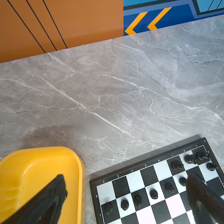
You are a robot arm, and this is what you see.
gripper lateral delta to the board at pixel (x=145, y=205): 4.0 cm right
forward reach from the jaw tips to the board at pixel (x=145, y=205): 8.3 cm
